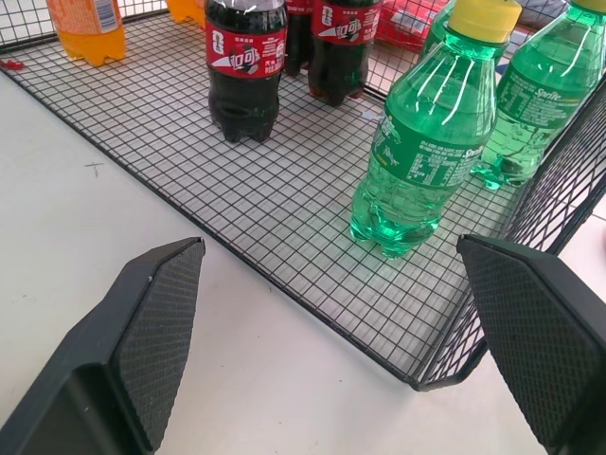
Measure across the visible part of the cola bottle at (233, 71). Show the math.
Real span ≈ 5.5 cm
Edges: (208, 71), (280, 71)
Apparent span = 280 - 208 = 72 px
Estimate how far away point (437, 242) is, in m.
0.297
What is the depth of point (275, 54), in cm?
28.1
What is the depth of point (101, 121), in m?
0.333
